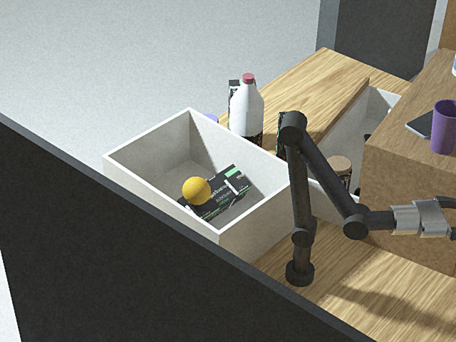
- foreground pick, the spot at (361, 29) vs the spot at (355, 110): The spot at (355, 110)
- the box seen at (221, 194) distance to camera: 198 cm
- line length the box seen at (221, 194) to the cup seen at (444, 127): 58 cm
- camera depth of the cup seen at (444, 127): 171 cm
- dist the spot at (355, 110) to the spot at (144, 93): 159 cm
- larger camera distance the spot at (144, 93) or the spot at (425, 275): The spot at (144, 93)
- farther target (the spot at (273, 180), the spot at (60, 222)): The spot at (273, 180)
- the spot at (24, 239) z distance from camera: 177 cm
